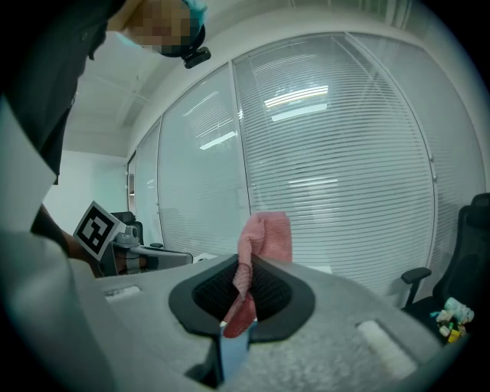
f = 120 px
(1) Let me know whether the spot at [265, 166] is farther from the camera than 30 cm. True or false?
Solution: True.
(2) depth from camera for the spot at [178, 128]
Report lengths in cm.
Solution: 99.7 cm.
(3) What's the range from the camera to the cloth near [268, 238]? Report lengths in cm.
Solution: 11.9 cm.
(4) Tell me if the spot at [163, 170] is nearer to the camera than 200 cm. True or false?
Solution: True.
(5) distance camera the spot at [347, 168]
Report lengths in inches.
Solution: 17.2 in.
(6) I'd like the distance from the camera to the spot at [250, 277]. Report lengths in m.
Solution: 0.093 m.
